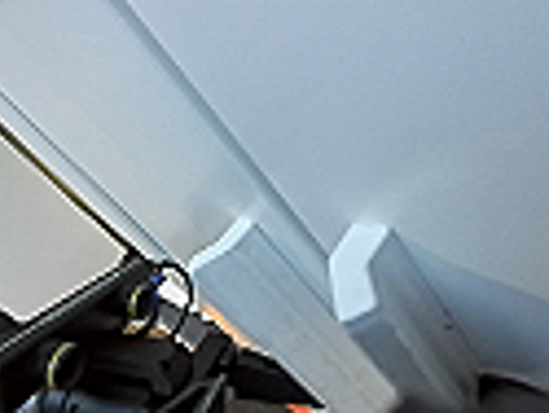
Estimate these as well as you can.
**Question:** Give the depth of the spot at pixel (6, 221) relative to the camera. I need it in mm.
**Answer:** Roughly 1756mm

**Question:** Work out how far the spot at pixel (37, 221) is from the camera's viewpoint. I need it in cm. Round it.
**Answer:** Roughly 182cm

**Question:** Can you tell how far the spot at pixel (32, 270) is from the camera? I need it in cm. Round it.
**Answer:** Roughly 181cm

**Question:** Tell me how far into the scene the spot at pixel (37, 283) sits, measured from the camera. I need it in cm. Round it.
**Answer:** Roughly 181cm

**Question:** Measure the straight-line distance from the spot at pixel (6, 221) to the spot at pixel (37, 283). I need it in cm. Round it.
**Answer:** Roughly 31cm

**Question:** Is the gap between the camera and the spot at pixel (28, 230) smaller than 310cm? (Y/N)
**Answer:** Y

